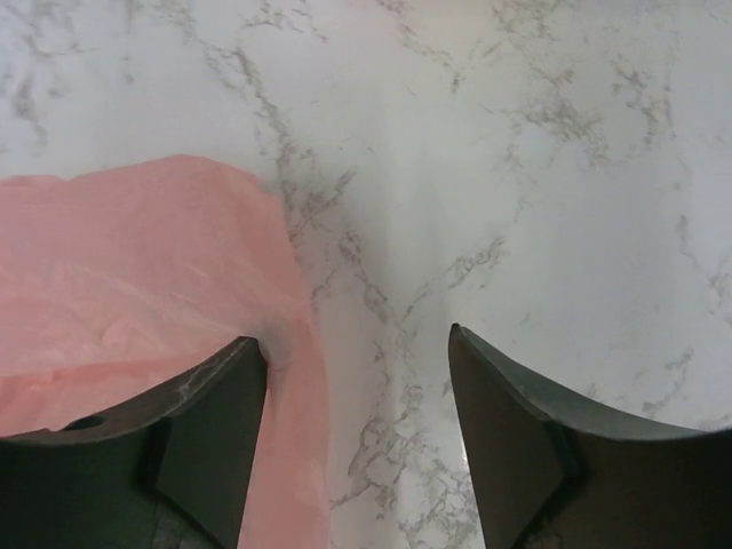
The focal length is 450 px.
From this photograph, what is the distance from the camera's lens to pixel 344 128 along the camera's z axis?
0.264 m

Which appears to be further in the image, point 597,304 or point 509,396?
point 597,304

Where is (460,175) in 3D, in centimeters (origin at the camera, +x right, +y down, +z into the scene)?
(5.5, -5.7, 25.3)

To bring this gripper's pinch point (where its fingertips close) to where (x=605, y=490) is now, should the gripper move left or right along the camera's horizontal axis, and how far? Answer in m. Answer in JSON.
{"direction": "right", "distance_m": 0.032}

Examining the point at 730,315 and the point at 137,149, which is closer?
the point at 730,315

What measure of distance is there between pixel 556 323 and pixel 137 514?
0.713ft

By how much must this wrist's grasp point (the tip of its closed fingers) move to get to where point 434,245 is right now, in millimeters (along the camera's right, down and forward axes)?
(41, -37, 99)

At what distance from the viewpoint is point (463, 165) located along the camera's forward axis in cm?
25.3

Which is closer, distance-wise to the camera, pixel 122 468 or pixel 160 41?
pixel 122 468

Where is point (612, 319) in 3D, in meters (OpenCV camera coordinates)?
(0.131, 0.023, 0.233)

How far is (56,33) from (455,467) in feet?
1.205

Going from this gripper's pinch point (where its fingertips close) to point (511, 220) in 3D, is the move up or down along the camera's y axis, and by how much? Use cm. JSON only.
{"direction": "up", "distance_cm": 5.1}

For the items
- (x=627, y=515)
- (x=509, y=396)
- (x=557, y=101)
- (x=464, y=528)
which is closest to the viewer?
(x=627, y=515)

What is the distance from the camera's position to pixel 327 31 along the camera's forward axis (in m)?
0.274

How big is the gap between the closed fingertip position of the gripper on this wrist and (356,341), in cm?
9.7

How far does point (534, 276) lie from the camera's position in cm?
24.1

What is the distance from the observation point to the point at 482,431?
113mm

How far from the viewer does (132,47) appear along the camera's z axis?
28.7 centimetres

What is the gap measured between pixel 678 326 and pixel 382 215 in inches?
6.54

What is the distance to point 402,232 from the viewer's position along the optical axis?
9.89 inches

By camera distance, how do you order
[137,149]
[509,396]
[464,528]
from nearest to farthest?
[509,396] → [464,528] → [137,149]

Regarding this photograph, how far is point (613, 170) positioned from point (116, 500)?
267mm

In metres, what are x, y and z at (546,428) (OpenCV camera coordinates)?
(0.030, 0.025, 0.073)

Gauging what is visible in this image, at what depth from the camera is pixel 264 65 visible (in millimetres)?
275

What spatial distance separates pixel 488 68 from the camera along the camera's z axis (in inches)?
10.25

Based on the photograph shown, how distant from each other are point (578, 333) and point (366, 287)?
115 mm
